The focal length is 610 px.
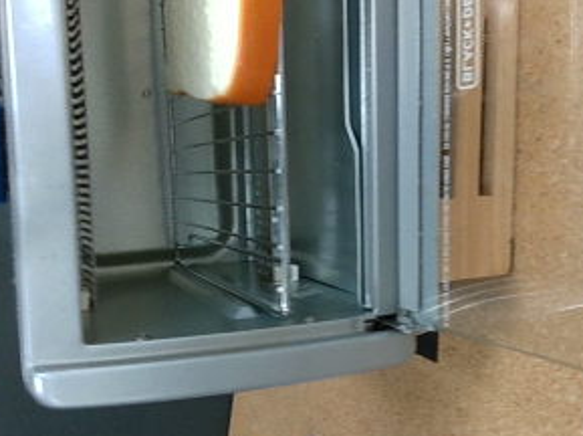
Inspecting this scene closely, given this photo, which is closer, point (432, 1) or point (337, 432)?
point (432, 1)

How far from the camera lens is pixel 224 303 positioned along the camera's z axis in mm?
335

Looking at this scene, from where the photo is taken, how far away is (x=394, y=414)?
45.7 cm

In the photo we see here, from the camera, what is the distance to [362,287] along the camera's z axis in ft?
1.037

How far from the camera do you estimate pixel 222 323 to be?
0.991 ft

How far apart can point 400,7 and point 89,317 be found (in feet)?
0.730

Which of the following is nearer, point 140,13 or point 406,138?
point 406,138

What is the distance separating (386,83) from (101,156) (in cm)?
25.8

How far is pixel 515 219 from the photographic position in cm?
33.2

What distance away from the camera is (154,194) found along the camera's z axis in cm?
49.1

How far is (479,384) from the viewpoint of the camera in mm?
368

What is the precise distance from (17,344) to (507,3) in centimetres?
57.9

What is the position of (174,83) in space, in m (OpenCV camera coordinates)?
(-0.069, -0.079, 0.368)

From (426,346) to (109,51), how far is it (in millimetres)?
317

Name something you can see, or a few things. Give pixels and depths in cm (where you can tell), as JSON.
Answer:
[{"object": "open oven", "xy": [49, 285], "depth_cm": 26.8}, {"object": "toast", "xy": [220, 33], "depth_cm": 28.6}, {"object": "glass door", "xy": [513, 315]}, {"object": "rack", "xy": [230, 184], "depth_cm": 50.6}]

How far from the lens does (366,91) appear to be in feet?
1.002

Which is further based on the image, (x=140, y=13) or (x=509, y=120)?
(x=140, y=13)

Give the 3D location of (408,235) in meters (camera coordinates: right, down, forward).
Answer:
(0.058, 0.008, 0.302)
